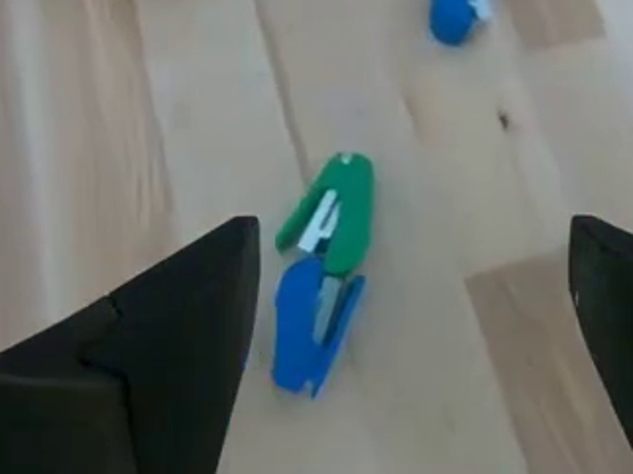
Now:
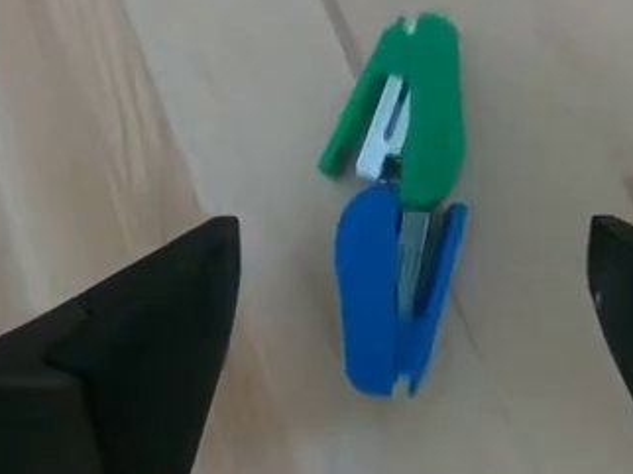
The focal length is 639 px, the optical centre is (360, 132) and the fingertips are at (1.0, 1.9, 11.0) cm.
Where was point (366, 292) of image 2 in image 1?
[293, 325]
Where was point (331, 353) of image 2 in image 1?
[259, 362]
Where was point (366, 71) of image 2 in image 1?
[313, 184]
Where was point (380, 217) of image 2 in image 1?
[309, 277]
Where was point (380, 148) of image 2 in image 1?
[316, 234]
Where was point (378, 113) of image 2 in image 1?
[317, 212]
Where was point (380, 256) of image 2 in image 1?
[305, 303]
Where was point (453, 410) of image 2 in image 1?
[336, 414]
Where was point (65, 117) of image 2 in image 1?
[98, 177]
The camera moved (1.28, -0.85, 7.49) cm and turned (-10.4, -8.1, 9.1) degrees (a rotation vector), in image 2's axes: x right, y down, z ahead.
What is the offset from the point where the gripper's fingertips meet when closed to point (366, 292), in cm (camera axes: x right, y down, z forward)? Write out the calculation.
Match in image 1: (293, 325)
Lens distortion: small
Without the rotation = (293, 325) rotated by (10.4, 8.1, -9.1) degrees = (405, 205)
Shift in y = 205 - 292 = -87 px
Pixels from centre = 205 - 132 = 73 px
Depth = (focal length * move down - pixels from centre * move ahead) / shift = (639 * (-0.85) - 73 * 7.49) / (-87) = (-543.15 - 546.77) / (-87) = -1089.92 / (-87) = 12.5 cm
Right of the camera = (x - centre x) * depth / focal length = (366 - 360) * 12.5 / 639 = 0.1 cm
Down from the camera = (y - centre y) * depth / focal length = (292 - 132) * 12.5 / 639 = 3.1 cm
From the fingertips = (right, down, depth) - fingertips = (0.1, 3.1, 12.5) - (1.0, 1.9, 11.0) = (-0.9, 1.2, 1.5) cm
Between the fingers? maybe
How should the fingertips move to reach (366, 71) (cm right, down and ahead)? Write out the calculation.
Match in image 1: (313, 184)
Lens distortion: small
Without the rotation = (313, 184) rotated by (10.4, 8.1, -9.1) degrees = (403, 68)
Shift in x = 403 - 366 = 37 px
Pixels from centre = 403 - 360 = 43 px
Depth = (focal length * move right - pixels from centre * move ahead) / shift = (639 * 1.28 - 43 * 7.49) / 37 = (817.92 - 322.07) / 37 = 495.85 / 37 = 13.4 cm
Right of the camera = (x - centre x) * depth / focal length = (366 - 360) * 13.4 / 639 = 0.1 cm
Down from the camera = (y - centre y) * depth / focal length = (71 - 132) * 13.4 / 639 = -1.3 cm
From the fingertips = (right, down, depth) - fingertips = (0.1, -1.3, 13.4) - (1.0, 1.9, 11.0) = (-0.9, -3.2, 2.4) cm
Between the fingers? no
